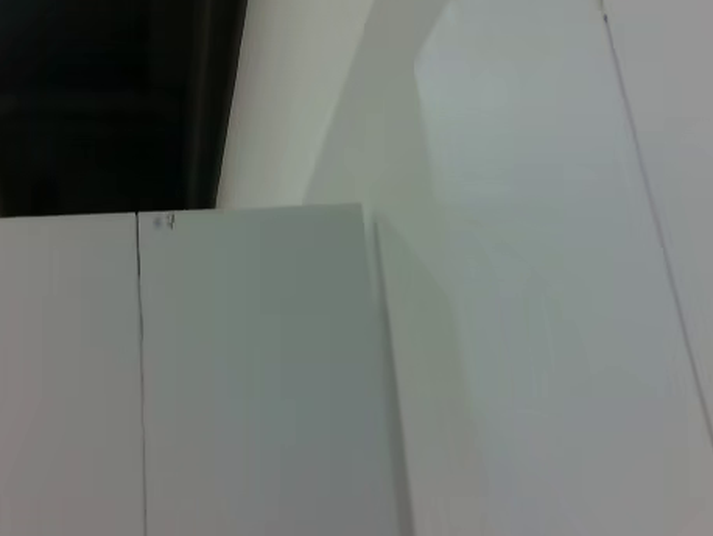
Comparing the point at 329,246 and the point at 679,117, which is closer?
the point at 679,117

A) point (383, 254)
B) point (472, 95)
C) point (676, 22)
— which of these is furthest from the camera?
point (383, 254)

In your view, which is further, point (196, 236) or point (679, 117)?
point (196, 236)

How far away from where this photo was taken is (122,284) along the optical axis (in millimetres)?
1328

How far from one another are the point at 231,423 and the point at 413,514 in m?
0.276

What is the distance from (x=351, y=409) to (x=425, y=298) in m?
0.252

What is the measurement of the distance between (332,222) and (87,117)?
113.35 inches

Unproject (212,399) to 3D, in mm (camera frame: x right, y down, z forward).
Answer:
(-197, 181, 1295)

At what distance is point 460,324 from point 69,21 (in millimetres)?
2953

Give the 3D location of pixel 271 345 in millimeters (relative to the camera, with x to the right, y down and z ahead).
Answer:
(-119, 108, 1322)

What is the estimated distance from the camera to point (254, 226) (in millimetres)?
1369

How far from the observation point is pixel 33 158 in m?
4.249

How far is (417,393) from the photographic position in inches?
46.31

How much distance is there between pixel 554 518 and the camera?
2.611 feet

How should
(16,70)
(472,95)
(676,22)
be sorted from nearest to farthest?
(676,22) → (472,95) → (16,70)

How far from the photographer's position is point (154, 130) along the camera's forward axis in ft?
13.390

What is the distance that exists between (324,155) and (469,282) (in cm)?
71.0

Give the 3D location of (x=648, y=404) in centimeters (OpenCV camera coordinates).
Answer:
(20.0, 9.3, 64.3)

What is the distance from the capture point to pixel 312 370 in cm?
131.8

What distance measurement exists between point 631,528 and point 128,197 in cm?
376.7

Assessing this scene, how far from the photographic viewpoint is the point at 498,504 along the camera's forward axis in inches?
36.20

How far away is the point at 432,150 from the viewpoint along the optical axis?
3.373 ft
